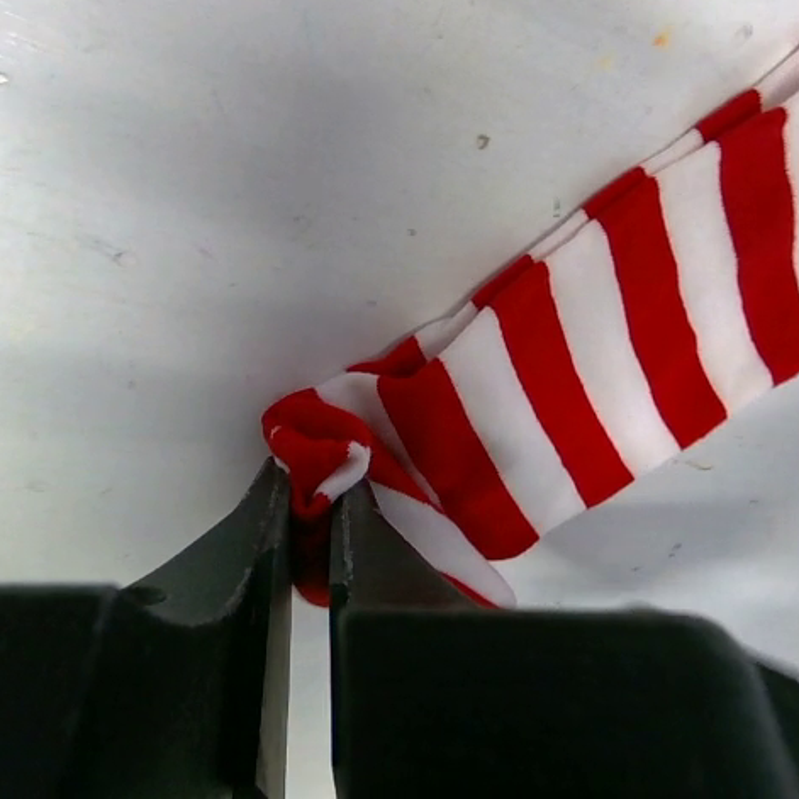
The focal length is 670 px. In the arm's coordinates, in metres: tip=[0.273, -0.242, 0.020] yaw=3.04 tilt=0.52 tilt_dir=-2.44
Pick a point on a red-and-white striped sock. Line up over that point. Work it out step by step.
Red-and-white striped sock: at (731, 257)
Where the gripper would land: (320, 475)
Offset right in the picture ≈ 0.106 m
Offset up in the picture ≈ 0.040 m
Picture right, in the arm's axes = (cos(yaw), sin(yaw)) = (cos(3.04), sin(3.04)) = (-0.995, 0.101)
Picture up, in the arm's axes = (-sin(yaw), cos(yaw)) = (-0.101, -0.995)
Move = offset right * picture right + offset up * picture up = 0.106 * (-0.995, 0.101) + 0.040 * (-0.101, -0.995) = (-0.110, -0.029) m
Target = tip + move = (0.273, -0.242) + (-0.110, -0.029) = (0.163, -0.271) m
Distance to move = sqrt((-0.110)^2 + (-0.029)^2) = 0.114 m
Lined up before the move (within 0.02 m)? 0.114 >= 0.02, so no
